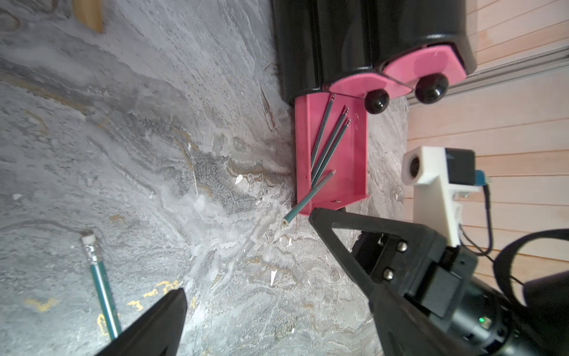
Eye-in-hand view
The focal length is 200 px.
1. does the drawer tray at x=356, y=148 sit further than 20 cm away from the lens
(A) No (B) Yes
B
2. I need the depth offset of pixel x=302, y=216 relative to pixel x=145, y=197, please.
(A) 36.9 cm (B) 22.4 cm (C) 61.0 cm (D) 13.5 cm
D
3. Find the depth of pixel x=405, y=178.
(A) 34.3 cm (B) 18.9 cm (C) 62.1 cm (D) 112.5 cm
B
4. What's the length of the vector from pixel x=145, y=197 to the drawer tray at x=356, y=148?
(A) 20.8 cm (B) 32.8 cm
B
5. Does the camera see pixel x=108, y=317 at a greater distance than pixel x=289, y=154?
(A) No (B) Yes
A
